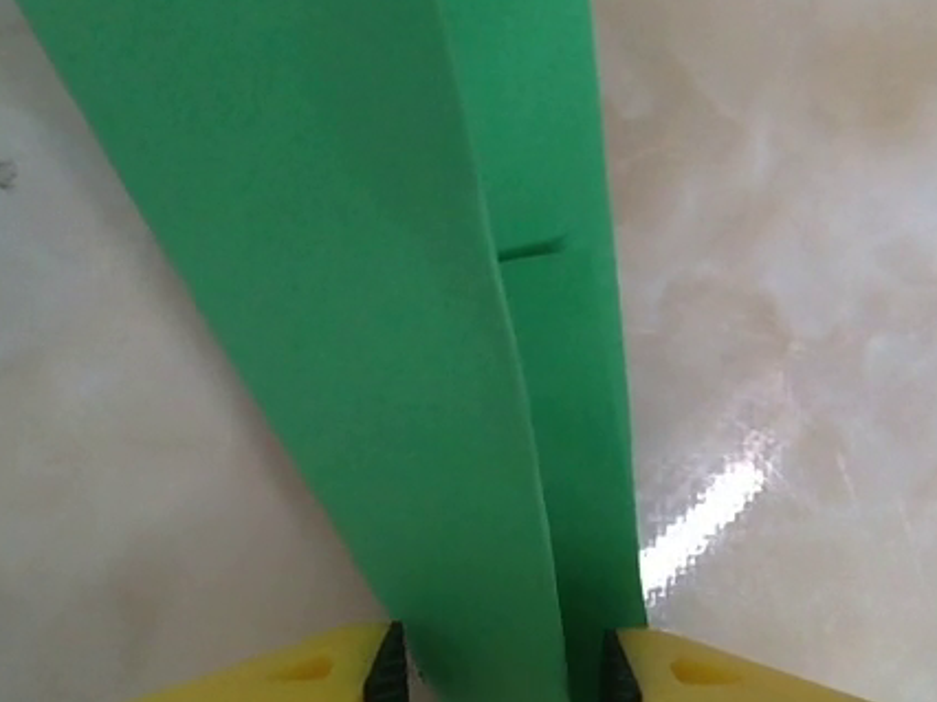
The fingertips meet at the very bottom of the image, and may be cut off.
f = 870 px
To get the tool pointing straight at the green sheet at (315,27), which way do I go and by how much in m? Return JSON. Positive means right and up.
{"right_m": -0.020, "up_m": 0.063}
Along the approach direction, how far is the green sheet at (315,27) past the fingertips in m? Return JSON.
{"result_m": 0.027}
